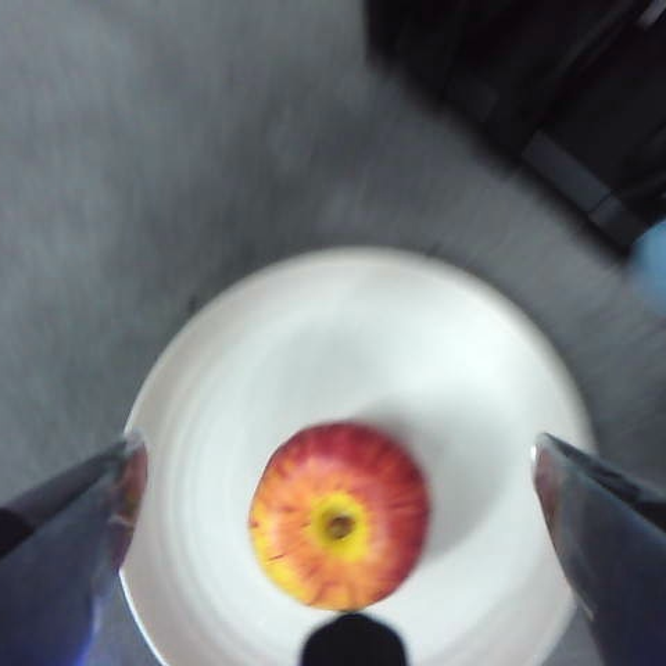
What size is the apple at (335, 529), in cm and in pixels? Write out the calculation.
True span ≈ 6.4 cm
Edge pixels: (310, 605), (369, 428)
Apparent span = √((369 - 310)² + (605 - 428)²) = 187 px
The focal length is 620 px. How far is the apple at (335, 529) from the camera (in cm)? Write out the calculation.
Distance from the camera = focal length × true span / apparent span = 620 × 6.4 / 187 = 21.2 cm
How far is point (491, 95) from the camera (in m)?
0.295
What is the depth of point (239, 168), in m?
0.330
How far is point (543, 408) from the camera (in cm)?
26.8
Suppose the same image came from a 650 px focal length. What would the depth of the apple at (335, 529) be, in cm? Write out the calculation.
Distance from the camera = focal length × true span / apparent span = 650 × 6.4 / 187 = 22.2 cm
